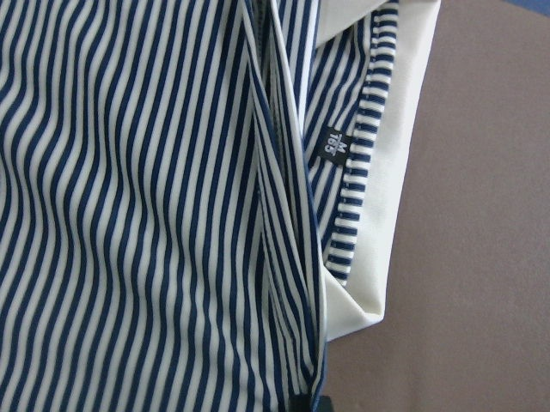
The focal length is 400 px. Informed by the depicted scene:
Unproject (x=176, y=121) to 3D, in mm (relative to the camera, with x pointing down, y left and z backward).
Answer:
(-36, 43, -173)

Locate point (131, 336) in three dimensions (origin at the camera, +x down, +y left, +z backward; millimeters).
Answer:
(56, 61, -168)

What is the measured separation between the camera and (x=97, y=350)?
0.168 metres

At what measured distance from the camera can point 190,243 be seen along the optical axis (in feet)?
0.554

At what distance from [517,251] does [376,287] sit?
7.8cm

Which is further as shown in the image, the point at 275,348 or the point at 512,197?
the point at 512,197

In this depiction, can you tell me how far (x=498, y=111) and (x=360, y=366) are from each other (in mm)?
143

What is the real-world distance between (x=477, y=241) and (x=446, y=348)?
0.054 m

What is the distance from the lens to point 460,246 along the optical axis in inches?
7.58

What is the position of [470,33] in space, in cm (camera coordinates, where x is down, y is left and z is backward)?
(-8.8, -9.9, -20.3)

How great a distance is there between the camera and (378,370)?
0.183 m

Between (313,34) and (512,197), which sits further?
(512,197)

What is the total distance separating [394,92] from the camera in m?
0.180

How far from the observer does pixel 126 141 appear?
0.557 ft

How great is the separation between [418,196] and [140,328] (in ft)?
0.461

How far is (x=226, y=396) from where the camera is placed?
16.5cm

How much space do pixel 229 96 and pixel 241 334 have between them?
10.3 centimetres

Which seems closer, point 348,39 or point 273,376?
point 273,376

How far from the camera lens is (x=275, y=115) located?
0.547ft

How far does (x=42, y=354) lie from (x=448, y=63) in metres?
0.232

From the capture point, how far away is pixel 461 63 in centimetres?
20.1
